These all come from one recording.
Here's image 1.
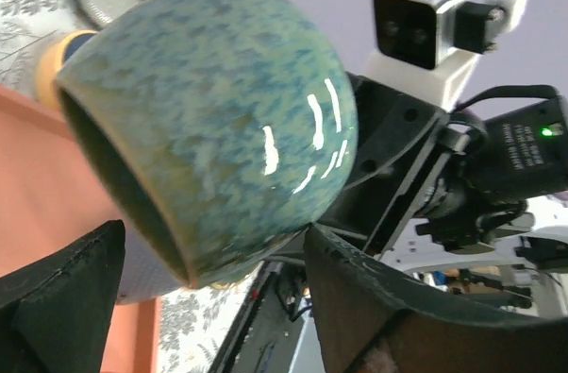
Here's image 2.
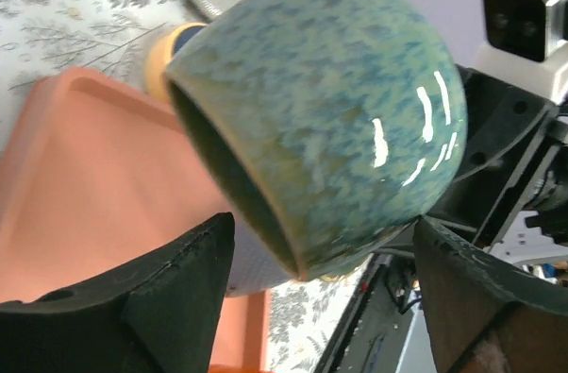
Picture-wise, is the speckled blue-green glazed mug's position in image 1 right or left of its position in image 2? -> Left.
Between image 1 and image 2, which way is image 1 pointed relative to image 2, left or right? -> Right.
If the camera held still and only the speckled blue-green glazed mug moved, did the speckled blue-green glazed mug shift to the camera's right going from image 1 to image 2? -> Yes.
